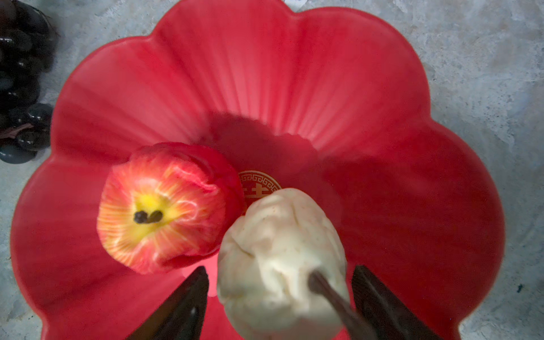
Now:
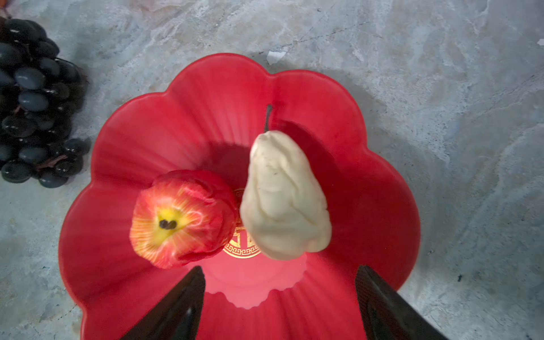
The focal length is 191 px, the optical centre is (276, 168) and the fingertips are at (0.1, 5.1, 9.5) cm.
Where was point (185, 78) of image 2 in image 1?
[177, 17]
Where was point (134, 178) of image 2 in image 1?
[108, 152]
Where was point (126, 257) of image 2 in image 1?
[98, 253]
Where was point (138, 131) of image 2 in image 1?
[114, 89]
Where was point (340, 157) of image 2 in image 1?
[387, 130]
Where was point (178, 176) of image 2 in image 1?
[167, 150]
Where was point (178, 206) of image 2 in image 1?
[165, 192]
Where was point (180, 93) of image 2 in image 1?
[169, 39]
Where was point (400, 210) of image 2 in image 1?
[474, 203]
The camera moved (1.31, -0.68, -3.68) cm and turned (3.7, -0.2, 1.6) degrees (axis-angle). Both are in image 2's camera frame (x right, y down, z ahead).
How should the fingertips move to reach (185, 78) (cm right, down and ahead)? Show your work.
In image 1: (177, 17)
Lens distortion: small
Corrected for the turn = (177, 17) rotated by (-3.7, 0.2, -1.6) degrees = (179, 39)
Shift in y = 39 - 78 = -39 px
Pixels from centre = 39 - 168 = -129 px
Depth = (focal length * move down - pixels from centre * move ahead) / shift = (191 * (-0.68) - (-129) * (-3.68)) / (-39) = (-129.88 - 474.72) / (-39) = -604.6 / (-39) = 15.5 cm
Right of the camera: about -7.4 cm
Down from the camera: about -6.8 cm
Offset = (right, down, depth) - fingertips = (-7.4, -6.8, 15.5) - (0.1, 5.1, 9.5) = (-7.5, -11.9, 6.0) cm
Would closing now pinch that exact spot? no
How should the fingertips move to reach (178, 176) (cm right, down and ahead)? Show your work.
In image 1: (167, 150)
Lens distortion: small
Corrected for the turn = (167, 150) rotated by (-3.7, 0.2, -1.6) degrees = (168, 165)
Shift in y = 165 - 176 = -11 px
Pixels from centre = 165 - 168 = -3 px
Depth = (focal length * move down - pixels from centre * move ahead) / shift = (191 * (-0.68) - (-3) * (-3.68)) / (-11) = (-129.88 - 11.04) / (-11) = -140.92 / (-11) = 12.8 cm
Right of the camera = (x - centre x) * depth / focal length = (178 - 276) * 12.8 / 191 = -6.6 cm
Down from the camera = (y - centre y) * depth / focal length = (176 - 168) * 12.8 / 191 = 0.5 cm
Offset = (right, down, depth) - fingertips = (-6.6, 0.5, 12.8) - (0.1, 5.1, 9.5) = (-6.7, -4.6, 3.3) cm
Would closing now pinch that exact spot? no
